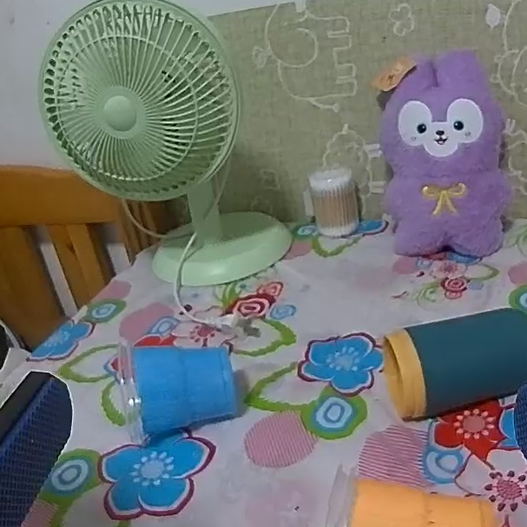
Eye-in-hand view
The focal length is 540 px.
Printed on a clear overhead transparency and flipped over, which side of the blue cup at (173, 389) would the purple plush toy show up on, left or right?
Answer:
left
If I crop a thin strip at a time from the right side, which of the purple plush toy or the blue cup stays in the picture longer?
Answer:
the blue cup
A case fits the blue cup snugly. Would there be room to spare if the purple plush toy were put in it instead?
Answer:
no
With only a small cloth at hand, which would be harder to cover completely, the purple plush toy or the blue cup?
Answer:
the purple plush toy
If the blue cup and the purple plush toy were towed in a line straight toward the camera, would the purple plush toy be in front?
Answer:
no
